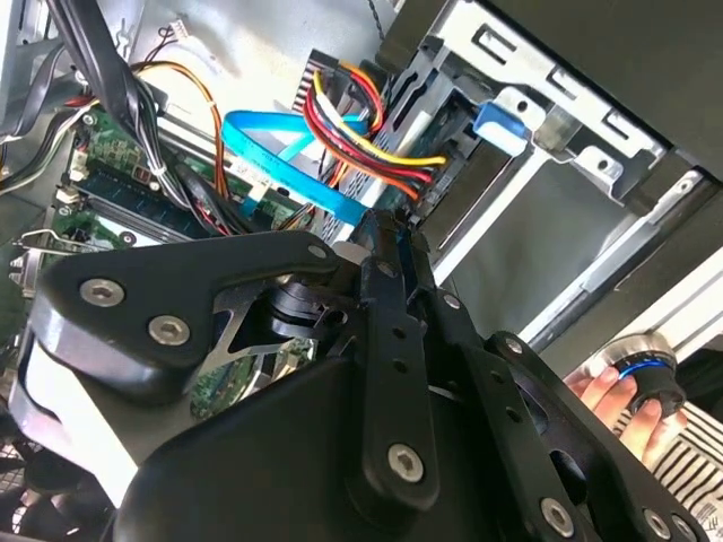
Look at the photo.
How much further from the camera does point (516, 296) appear to be than point (111, 394)? Tell me briefly.
Something like 16.2cm.
How much further from the camera does point (700, 340) appear to be than point (218, 254)? Tell me briefly.
Something like 32.1cm.
How much further from the camera does point (338, 136) appear to be than point (514, 507)? Tell me briefly.
Something like 8.7cm.
